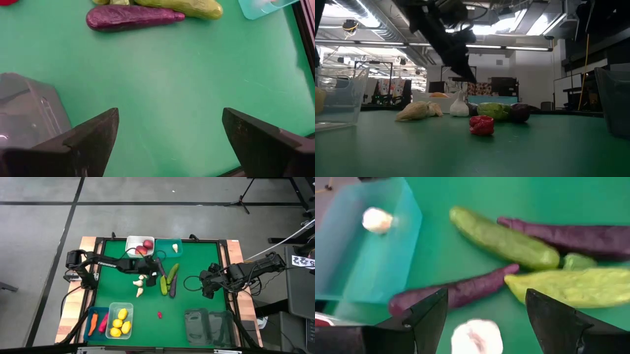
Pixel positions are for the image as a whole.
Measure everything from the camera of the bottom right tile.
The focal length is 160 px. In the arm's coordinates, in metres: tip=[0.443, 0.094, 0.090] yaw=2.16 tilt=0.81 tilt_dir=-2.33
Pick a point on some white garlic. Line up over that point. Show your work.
White garlic: at (476, 335)
Spot straight below the gripper: (500, 314)
Error right in the picture ≈ -0.024 m
Error up in the picture ≈ -0.024 m
Picture right, in the arm's axes = (cos(yaw), sin(yaw)) = (cos(2.16), sin(2.16)) = (-0.556, 0.831)
Picture up, in the arm's axes = (-sin(yaw), cos(yaw)) = (-0.831, -0.556)
Move = error right × picture right + error up × picture up = -0.024 × (-0.556, 0.831) + (-0.024) × (-0.831, -0.556) = (0.033, -0.007) m
New position = tip + move = (0.443, 0.094) + (0.033, -0.007) = (0.476, 0.087) m
Length of the move = √(0.033² + (-0.007)²) = 0.034 m
Lined up before moving (within 0.02 m)? 0.034 ≥ 0.02, so no
